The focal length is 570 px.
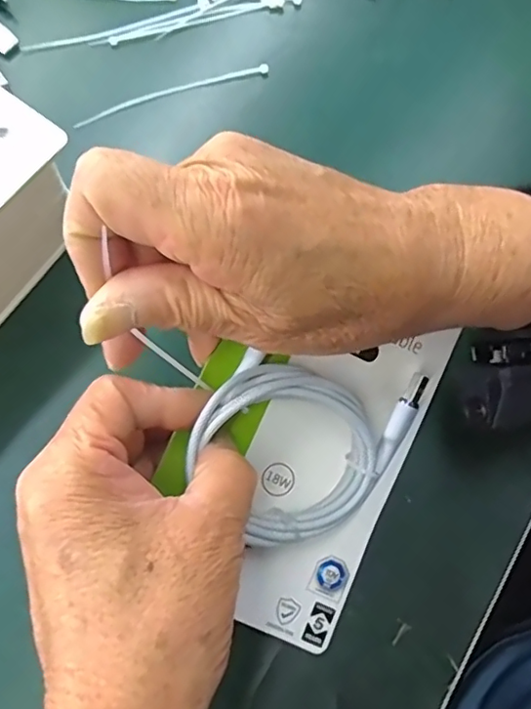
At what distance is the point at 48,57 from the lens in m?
0.348

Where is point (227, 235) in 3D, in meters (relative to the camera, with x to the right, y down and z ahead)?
(-0.011, -0.034, 0.163)

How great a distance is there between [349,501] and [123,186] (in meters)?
0.158

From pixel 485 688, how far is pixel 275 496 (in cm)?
20.6

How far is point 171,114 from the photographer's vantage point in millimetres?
333

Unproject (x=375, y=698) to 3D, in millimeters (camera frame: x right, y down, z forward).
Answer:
(47, 148, 245)

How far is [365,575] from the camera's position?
273 mm

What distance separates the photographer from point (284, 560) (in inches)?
9.93

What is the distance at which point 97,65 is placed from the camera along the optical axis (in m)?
0.345

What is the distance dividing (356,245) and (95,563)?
128 mm

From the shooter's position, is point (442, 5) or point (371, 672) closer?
point (371, 672)

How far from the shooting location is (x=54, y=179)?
0.275 metres

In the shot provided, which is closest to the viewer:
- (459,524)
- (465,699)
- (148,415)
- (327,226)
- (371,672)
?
(327,226)

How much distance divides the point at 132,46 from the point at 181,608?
32.4cm

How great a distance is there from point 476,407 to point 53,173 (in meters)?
0.224

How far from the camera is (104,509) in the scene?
18.4cm

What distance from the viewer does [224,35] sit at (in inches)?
13.79

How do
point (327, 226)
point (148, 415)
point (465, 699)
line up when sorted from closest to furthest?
point (327, 226) → point (148, 415) → point (465, 699)

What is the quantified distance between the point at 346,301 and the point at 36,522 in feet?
0.397

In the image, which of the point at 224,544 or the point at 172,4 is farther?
the point at 172,4

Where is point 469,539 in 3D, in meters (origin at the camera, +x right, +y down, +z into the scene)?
(0.097, 0.088, 0.271)

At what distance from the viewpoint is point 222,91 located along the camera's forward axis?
1.111ft
